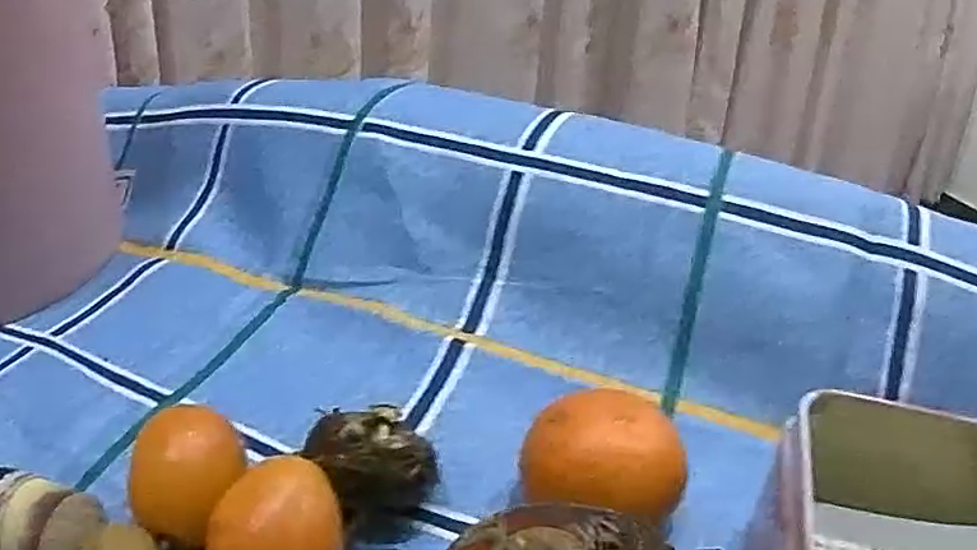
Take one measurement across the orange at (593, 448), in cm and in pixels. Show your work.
True size ≈ 4.4 cm
Edges: (525, 437), (685, 463)
Apparent size = √((685 - 525)² + (463 - 437)²) = 162 px
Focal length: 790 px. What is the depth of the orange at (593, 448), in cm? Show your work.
Distance from the camera = focal length × true size / apparent size = 790 × 4.4 / 162 = 21.5 cm
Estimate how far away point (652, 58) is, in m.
1.24
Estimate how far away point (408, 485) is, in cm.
20.7
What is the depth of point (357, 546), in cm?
21.0
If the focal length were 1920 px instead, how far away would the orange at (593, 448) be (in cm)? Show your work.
Distance from the camera = focal length × true size / apparent size = 1920 × 4.4 / 162 = 52.1 cm
